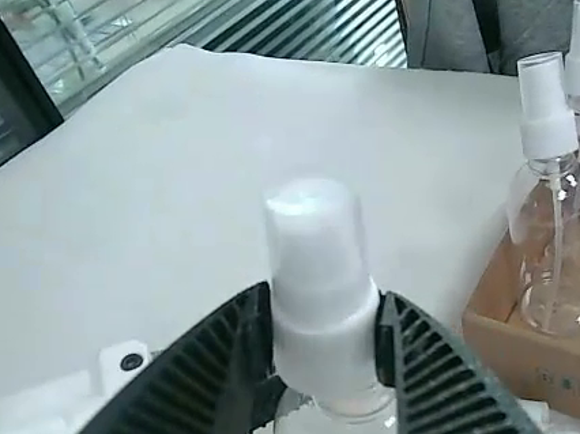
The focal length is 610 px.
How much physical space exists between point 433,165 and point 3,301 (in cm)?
36.2

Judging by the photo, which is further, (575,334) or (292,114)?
(292,114)

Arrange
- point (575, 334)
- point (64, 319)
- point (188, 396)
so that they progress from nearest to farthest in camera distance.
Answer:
1. point (188, 396)
2. point (575, 334)
3. point (64, 319)

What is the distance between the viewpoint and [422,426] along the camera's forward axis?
0.090m

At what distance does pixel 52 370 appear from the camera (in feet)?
1.425

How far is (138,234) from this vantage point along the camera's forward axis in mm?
530

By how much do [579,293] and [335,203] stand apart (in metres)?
0.293

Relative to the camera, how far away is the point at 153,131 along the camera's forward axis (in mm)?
671

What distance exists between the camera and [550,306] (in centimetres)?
35.4

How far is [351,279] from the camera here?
0.125 metres

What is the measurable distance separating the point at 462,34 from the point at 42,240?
44.2 centimetres

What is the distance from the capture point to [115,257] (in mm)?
515

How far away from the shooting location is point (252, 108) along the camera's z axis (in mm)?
656

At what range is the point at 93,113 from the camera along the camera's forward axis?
749mm

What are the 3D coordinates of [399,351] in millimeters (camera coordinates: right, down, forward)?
(20, 25, 110)

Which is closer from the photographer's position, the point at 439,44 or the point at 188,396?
the point at 188,396

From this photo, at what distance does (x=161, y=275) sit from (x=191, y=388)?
15.23 inches

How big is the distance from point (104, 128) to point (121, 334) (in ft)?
1.094

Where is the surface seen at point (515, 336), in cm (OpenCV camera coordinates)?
(10.9, 5.8, 28.9)

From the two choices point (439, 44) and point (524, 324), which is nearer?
point (524, 324)

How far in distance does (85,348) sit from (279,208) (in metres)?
0.361

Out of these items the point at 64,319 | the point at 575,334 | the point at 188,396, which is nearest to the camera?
the point at 188,396

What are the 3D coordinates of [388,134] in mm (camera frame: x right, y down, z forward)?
(88, -74, 544)
